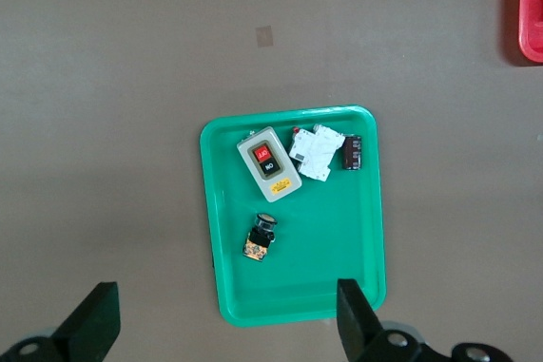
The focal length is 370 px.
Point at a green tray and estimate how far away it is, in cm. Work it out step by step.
Pixel: (329, 230)
Opposite edges: (285, 111), (307, 319)
Span in the image = sqrt((307 - 285)**2 + (319 - 111)**2) = 209 px
Actual span ~ 32.8 cm
Depth = focal length * actual span / span in the image = 370 * 32.8 / 209 = 58.1 cm
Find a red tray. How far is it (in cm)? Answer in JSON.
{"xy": [536, 25], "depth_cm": 55.7}
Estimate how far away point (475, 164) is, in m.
0.58
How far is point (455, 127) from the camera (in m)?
0.57
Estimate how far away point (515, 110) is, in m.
0.57
